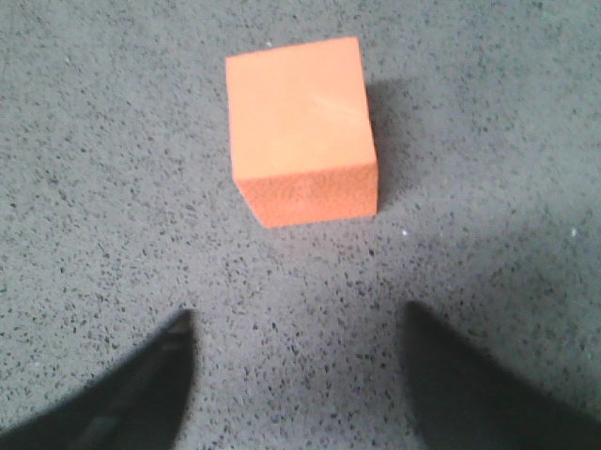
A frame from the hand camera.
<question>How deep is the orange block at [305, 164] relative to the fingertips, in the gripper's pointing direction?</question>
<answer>0.083 meters more.</answer>
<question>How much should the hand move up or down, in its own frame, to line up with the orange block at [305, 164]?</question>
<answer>Shift 0.024 meters up.</answer>
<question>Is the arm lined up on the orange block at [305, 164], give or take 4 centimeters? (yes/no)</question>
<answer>Yes</answer>
